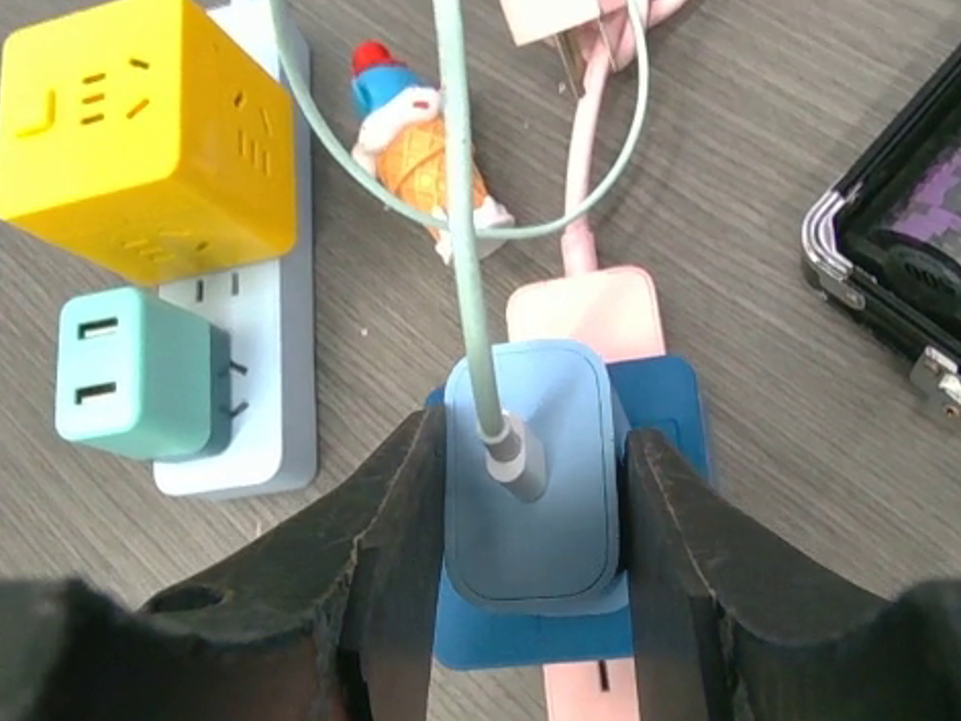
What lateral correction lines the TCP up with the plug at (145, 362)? 10.4 centimetres to the left
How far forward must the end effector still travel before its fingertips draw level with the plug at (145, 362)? 6.0 centimetres
